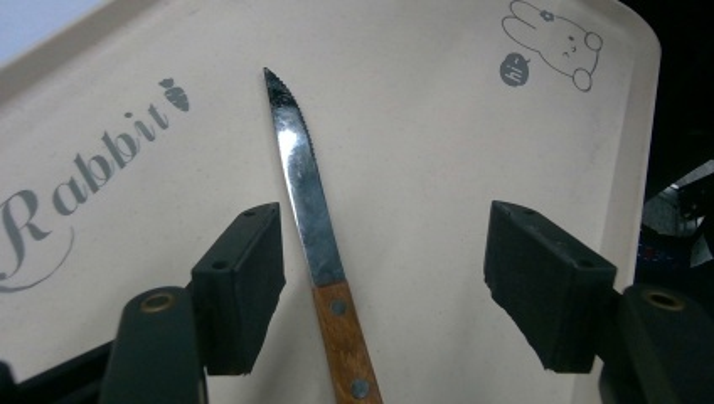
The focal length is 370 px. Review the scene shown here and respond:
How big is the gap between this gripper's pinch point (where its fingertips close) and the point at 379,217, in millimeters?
47

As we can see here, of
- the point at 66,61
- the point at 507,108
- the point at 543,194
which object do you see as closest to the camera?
the point at 66,61

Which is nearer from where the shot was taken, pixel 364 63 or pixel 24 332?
pixel 24 332

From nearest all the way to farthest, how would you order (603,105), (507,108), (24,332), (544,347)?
(544,347), (24,332), (507,108), (603,105)

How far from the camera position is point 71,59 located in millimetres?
154

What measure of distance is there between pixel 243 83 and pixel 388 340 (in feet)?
0.435

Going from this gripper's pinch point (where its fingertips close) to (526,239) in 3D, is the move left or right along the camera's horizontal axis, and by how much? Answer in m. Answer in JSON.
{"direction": "right", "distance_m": 0.029}

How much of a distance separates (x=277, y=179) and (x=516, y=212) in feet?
0.325

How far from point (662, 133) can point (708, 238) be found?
13.5cm

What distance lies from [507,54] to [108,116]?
221 mm

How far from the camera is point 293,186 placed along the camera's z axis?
0.508 feet

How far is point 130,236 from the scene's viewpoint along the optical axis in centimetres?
13.2

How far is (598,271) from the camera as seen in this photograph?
0.068 meters

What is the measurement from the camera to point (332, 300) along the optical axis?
136 millimetres

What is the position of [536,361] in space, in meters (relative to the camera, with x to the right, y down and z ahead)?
(0.074, 0.066, 0.148)

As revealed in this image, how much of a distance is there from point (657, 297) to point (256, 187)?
0.131 metres

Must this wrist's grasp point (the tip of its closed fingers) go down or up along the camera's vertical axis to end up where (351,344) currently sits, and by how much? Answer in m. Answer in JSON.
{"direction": "down", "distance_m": 0.044}

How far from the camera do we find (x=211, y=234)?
139mm

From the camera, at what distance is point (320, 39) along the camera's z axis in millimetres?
198

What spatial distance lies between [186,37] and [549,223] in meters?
0.179

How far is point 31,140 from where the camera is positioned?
138 millimetres

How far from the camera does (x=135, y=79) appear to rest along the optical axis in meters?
0.160

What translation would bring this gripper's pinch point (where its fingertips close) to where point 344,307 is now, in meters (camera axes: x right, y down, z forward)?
(-0.015, 0.033, 0.023)

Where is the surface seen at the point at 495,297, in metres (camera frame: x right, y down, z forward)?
(0.038, 0.026, 0.098)

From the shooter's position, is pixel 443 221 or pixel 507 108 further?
pixel 507 108

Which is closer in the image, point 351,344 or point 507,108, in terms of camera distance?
point 351,344

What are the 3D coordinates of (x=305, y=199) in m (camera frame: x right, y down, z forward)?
(-0.021, -0.001, 0.153)
